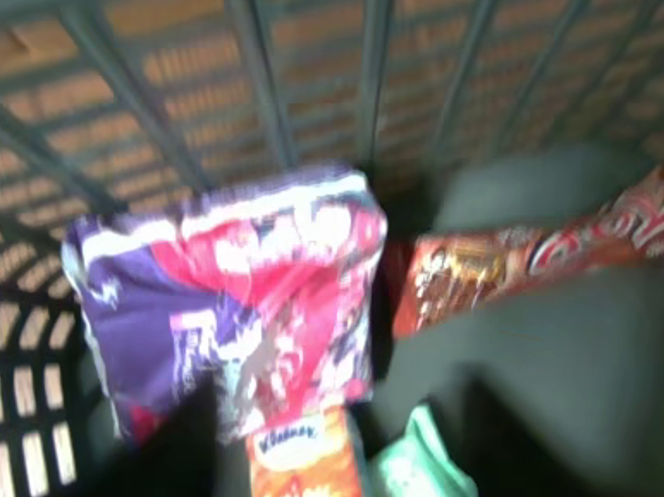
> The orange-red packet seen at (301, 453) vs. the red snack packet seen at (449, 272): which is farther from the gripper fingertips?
The red snack packet
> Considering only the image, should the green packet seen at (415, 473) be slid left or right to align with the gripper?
Left
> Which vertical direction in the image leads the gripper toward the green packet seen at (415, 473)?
Down
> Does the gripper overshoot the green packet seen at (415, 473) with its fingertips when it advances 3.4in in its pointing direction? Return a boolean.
False
